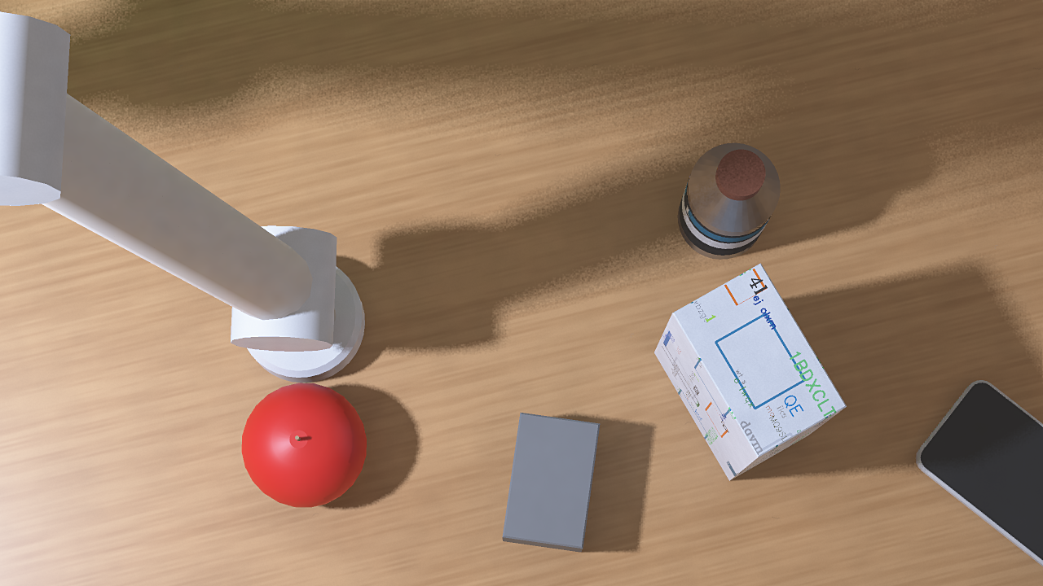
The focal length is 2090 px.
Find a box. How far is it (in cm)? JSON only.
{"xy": [746, 372], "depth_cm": 124.8}
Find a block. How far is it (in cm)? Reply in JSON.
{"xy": [551, 482], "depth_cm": 135.3}
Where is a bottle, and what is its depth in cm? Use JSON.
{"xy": [728, 200], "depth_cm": 131.7}
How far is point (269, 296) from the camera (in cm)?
120.8
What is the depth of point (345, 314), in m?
1.386
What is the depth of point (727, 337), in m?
1.252
